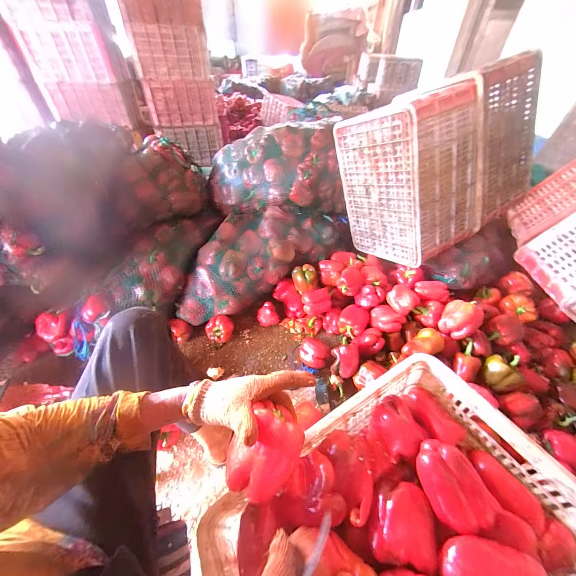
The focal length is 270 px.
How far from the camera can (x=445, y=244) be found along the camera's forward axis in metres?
0.978

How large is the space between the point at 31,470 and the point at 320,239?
1071 mm

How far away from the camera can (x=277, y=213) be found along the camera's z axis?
42.84 inches

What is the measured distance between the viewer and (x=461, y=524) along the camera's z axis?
1.349ft

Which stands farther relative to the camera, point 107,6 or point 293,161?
point 107,6

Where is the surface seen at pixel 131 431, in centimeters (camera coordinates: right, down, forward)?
(-19.4, 17.8, 33.3)

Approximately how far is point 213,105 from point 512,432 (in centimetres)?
230.9

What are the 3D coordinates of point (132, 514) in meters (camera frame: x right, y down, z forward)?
(-0.206, 0.300, 0.357)

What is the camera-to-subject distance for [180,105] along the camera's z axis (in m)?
1.895

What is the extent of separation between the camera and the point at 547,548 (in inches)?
16.38

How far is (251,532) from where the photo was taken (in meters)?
0.441

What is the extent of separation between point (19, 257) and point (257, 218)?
0.766m

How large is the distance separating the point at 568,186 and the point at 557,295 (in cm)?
50.8

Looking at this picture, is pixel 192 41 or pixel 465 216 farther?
pixel 192 41

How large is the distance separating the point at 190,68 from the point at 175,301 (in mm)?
1855

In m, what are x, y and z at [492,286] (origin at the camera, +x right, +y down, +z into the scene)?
(0.803, -0.006, 1.056)

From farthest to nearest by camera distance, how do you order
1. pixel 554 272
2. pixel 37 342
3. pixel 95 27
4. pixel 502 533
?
pixel 95 27
pixel 37 342
pixel 554 272
pixel 502 533

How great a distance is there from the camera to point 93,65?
163.6cm

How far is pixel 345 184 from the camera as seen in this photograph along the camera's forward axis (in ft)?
3.520

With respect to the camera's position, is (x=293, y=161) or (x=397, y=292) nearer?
(x=397, y=292)

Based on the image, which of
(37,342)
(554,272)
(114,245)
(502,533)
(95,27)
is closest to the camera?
(502,533)

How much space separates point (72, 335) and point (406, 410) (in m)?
0.947

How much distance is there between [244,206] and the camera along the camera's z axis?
116.2 cm
